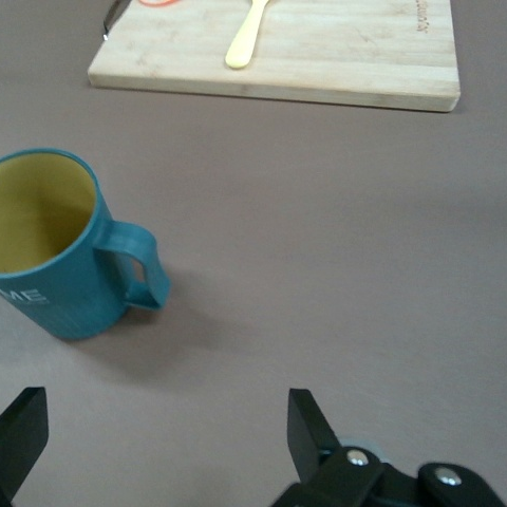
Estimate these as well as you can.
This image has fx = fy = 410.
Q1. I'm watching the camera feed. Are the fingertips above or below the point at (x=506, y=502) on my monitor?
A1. Above

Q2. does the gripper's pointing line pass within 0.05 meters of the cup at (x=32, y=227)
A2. No

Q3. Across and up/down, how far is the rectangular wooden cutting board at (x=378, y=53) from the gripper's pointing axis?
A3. 0.175 meters to the right; 0.227 meters up

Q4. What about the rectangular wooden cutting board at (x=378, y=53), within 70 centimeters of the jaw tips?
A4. Yes

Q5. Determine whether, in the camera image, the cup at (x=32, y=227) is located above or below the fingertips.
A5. Above

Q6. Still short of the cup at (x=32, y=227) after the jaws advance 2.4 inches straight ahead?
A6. Yes

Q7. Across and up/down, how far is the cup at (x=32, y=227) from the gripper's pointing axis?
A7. 0.096 meters to the left; 0.073 meters up

